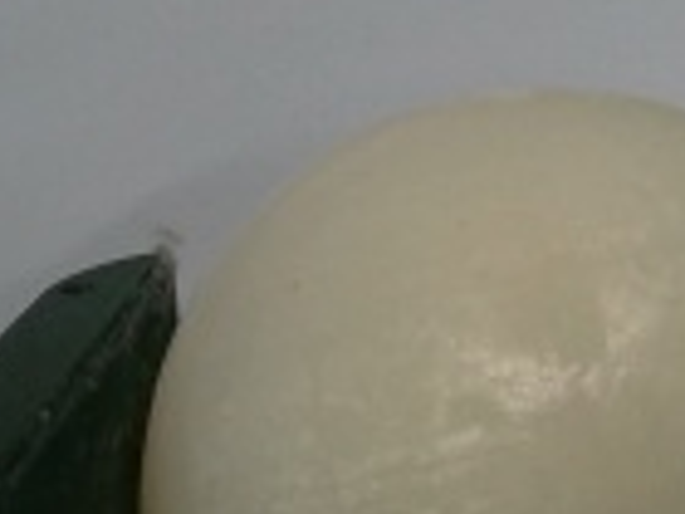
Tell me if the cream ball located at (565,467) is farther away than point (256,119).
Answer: no
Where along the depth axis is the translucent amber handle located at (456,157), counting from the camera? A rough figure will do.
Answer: This photo doesn't show any translucent amber handle.
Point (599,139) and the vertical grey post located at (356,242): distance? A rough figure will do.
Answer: This image doesn't seem to have a vertical grey post in it.
